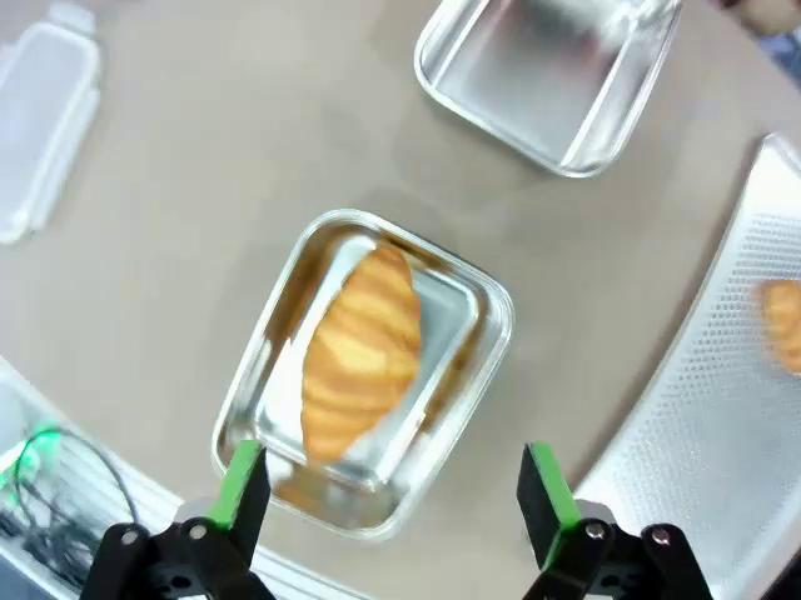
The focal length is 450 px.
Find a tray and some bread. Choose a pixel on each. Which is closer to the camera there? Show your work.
Tray: at (357, 494), depth ≈ 28.9 cm
Bread: at (363, 355), depth ≈ 25.3 cm
Comparison: 25.3 < 28.9
Closer to the camera: bread
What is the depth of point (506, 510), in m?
0.325
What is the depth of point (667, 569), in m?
0.069
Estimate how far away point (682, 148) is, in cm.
27.1
